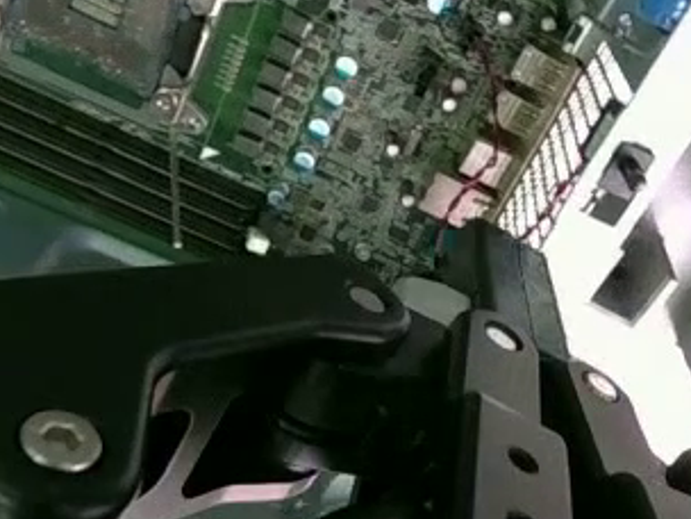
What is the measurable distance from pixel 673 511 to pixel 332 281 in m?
0.049

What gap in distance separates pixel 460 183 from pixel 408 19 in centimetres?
6.3

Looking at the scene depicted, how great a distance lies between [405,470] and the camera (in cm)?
10.6

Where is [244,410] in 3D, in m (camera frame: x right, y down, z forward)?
(-0.012, 0.018, 0.106)

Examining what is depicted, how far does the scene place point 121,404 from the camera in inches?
3.16

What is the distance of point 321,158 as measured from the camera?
1.199 ft

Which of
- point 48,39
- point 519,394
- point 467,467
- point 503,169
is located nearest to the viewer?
point 467,467

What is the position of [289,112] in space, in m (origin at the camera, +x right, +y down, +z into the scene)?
(-0.021, -0.056, 0.358)

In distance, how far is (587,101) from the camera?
0.904 ft

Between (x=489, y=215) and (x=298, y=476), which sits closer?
(x=298, y=476)

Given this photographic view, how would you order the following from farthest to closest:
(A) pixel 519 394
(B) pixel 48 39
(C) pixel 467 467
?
(B) pixel 48 39 > (A) pixel 519 394 > (C) pixel 467 467

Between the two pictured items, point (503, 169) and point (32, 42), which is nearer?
point (503, 169)

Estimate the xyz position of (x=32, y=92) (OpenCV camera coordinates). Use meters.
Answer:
(-0.120, -0.064, 0.366)

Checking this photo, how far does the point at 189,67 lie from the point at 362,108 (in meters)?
0.066

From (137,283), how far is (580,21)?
244 mm

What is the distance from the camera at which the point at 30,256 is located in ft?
1.190

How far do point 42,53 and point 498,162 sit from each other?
177mm

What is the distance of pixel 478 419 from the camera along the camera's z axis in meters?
0.092

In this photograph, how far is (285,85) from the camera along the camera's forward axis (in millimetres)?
350

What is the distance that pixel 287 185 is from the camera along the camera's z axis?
37.1 centimetres

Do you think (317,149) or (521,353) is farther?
(317,149)

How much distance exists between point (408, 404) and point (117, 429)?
41 millimetres

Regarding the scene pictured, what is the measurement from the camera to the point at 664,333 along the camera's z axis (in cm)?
40.2
